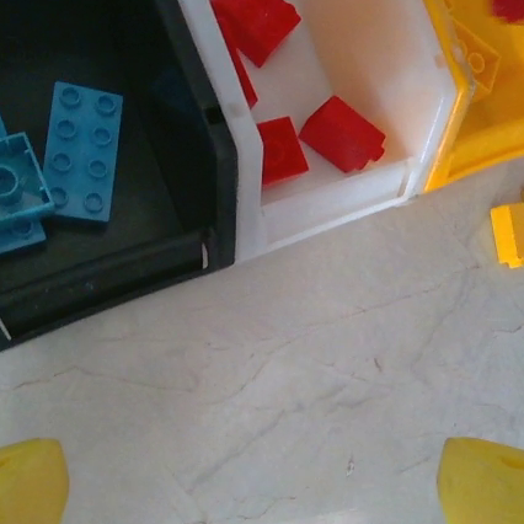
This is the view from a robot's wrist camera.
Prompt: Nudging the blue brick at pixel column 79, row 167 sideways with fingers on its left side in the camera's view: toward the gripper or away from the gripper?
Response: toward the gripper

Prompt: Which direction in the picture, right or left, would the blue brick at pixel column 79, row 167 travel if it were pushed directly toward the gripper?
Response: right

